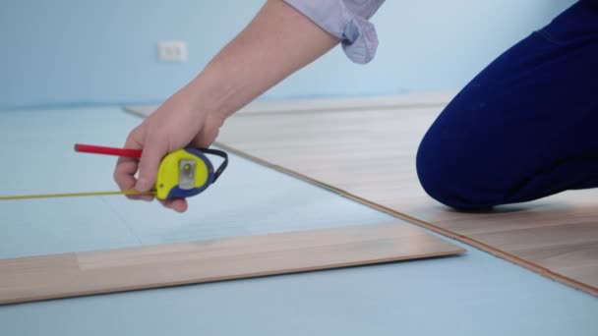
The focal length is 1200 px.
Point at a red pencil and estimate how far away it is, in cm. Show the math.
Pixel: (107, 150)
Edge pixels: (75, 147), (141, 154)
Apparent span = √((141 - 75)² + (154 - 147)²) = 66 px
Physical span ≈ 8.5 cm
Distance = focal length · physical span / apparent span = 1200 · 8.5 / 66 = 154.5 cm
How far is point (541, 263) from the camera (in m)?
1.558
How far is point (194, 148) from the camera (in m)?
1.581
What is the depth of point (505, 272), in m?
1.548
